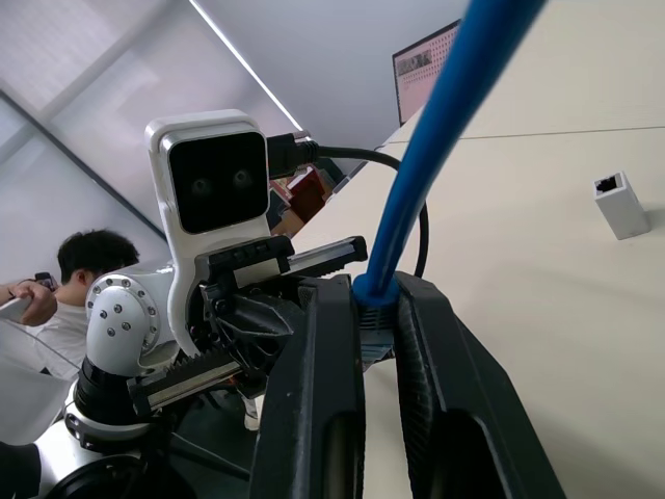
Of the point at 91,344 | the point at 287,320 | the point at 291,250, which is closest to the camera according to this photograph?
the point at 287,320

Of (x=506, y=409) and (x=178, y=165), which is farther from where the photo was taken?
(x=178, y=165)

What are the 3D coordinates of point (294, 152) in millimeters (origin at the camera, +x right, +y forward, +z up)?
(-16, 196, 48)

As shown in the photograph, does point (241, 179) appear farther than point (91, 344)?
No

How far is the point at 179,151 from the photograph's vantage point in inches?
5.96

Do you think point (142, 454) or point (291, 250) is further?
point (142, 454)

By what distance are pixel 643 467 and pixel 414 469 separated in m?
0.154

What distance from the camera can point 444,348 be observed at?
0.220ft

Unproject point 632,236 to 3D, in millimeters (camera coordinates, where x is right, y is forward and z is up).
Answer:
(179, 239, 9)

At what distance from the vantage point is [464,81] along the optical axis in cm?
4.8

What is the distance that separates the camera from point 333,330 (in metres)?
0.071

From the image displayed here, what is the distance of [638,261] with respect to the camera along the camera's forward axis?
0.226 meters

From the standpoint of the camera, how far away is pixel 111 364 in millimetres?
254

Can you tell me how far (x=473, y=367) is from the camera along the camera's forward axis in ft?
0.213

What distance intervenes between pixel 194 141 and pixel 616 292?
0.228 meters

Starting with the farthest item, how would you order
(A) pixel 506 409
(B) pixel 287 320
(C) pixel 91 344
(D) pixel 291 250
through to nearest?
(C) pixel 91 344 → (D) pixel 291 250 → (B) pixel 287 320 → (A) pixel 506 409

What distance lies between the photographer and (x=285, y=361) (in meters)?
0.067

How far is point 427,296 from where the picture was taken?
7.9 centimetres

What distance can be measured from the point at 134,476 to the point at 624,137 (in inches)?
16.76

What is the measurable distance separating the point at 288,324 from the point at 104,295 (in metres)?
0.171

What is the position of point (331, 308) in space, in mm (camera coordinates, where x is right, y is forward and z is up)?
(1, 76, -10)
